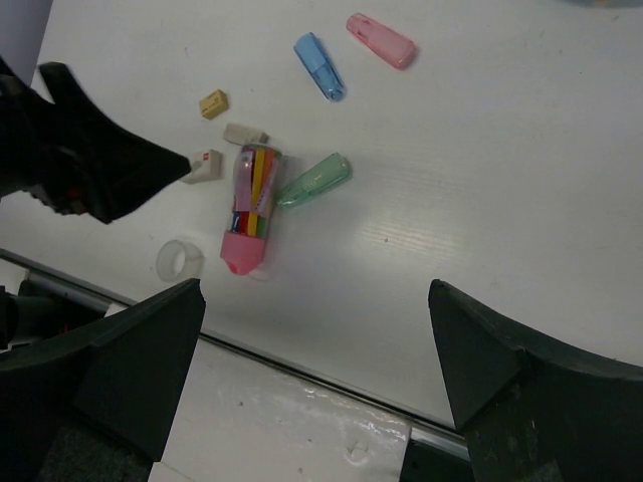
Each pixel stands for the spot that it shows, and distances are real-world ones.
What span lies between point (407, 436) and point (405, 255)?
0.153 m

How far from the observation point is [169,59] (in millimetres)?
527

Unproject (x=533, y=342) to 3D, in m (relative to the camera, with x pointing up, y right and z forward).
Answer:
(-0.023, 0.045, 0.087)

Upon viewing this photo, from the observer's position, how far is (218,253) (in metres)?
0.446

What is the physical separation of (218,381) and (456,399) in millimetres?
357

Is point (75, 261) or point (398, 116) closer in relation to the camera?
point (398, 116)

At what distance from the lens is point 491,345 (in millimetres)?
91

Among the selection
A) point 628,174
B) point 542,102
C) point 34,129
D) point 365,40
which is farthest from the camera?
point 365,40

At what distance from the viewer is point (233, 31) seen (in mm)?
482

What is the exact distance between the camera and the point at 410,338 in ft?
1.117

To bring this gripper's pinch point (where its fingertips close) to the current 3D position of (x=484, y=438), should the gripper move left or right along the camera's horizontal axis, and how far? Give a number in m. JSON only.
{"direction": "right", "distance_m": 0.044}

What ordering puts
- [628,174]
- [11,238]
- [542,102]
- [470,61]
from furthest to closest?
[11,238]
[470,61]
[542,102]
[628,174]

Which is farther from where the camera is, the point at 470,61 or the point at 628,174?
the point at 470,61

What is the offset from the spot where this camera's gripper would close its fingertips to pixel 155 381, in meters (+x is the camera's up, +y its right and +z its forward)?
(-0.021, -0.043, -0.040)

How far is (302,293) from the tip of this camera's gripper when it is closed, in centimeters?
24.7

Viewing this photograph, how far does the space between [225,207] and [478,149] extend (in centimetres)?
27.5

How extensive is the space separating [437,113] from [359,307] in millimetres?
190

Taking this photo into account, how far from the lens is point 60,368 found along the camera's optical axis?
0.236 feet

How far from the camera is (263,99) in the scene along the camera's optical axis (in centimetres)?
44.7

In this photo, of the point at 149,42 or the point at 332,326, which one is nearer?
the point at 332,326

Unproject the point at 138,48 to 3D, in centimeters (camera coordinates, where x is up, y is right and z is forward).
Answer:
(27.2, -27.6, 56.0)

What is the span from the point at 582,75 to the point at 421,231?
0.175 meters

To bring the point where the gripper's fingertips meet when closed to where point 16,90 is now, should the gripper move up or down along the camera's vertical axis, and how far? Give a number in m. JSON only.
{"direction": "up", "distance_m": 0.104}

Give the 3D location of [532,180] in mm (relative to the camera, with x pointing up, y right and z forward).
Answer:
(46, 162, 314)

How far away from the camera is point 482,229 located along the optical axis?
1.070ft

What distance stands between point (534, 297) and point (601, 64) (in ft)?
0.620

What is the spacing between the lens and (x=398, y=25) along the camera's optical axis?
38.5cm
